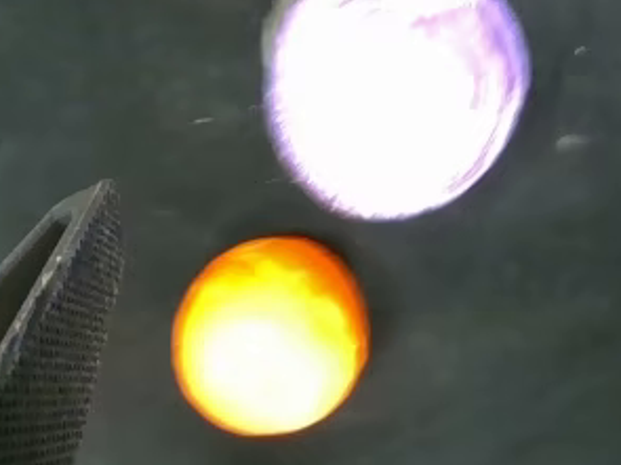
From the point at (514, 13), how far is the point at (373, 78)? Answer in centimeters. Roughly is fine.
14
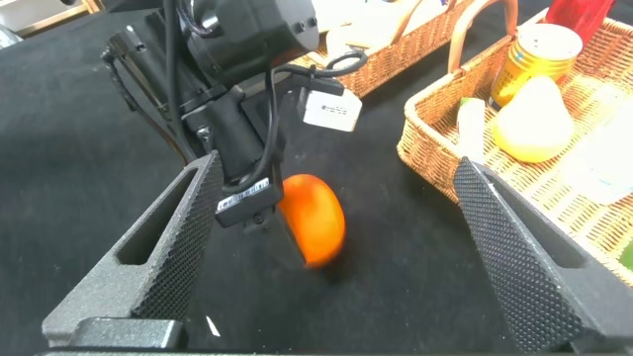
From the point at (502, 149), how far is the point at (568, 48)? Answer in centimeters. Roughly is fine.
12
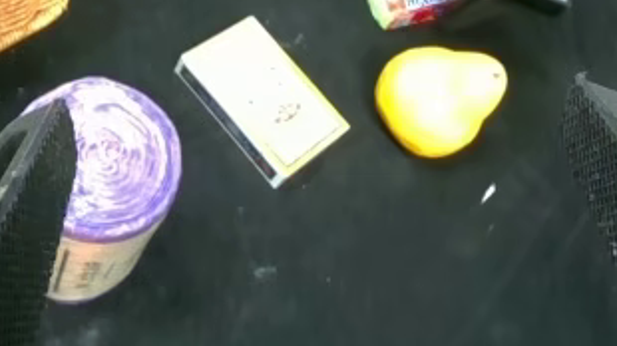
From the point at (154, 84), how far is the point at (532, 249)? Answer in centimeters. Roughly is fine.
27
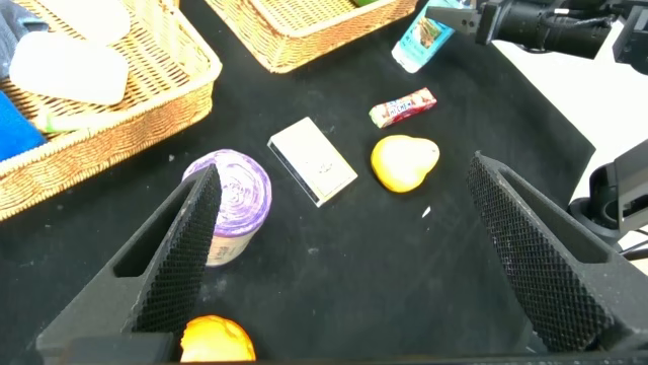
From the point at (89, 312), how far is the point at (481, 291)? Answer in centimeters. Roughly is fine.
45
